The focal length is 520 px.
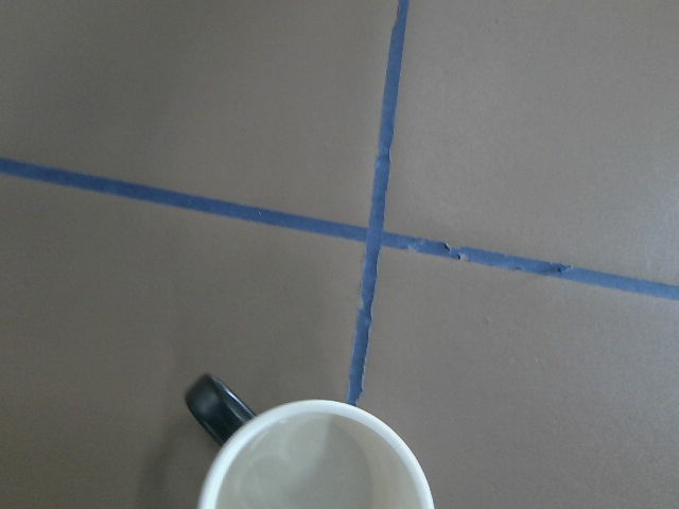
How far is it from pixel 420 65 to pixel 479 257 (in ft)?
0.49

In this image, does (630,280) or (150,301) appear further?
(630,280)

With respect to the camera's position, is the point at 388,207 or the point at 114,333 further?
the point at 388,207

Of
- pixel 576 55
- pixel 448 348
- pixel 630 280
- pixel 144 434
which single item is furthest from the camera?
pixel 576 55

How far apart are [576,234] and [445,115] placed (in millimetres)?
128

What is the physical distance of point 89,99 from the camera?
33.5cm

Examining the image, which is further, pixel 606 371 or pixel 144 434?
pixel 606 371

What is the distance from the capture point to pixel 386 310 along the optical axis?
0.33m

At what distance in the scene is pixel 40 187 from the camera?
1.039ft

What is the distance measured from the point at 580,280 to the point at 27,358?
1.148ft

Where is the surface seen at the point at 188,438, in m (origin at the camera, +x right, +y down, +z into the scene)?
(-0.113, 0.106, 0.297)

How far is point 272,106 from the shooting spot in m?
0.35

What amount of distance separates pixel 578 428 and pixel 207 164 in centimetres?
29.7

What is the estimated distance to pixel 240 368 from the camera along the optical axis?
1.017ft

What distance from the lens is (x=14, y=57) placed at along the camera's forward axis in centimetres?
33.4

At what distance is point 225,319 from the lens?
31.6cm

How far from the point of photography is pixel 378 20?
15.22 inches

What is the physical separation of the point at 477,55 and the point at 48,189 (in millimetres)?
309

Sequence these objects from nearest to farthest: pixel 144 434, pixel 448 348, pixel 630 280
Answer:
1. pixel 144 434
2. pixel 448 348
3. pixel 630 280

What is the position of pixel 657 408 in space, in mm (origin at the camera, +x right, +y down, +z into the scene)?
(185, 105, 350)

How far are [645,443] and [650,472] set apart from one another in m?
0.02

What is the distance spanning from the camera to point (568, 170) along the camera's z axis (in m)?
0.38

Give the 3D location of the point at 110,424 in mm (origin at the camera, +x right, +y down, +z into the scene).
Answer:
(-155, 96, 292)
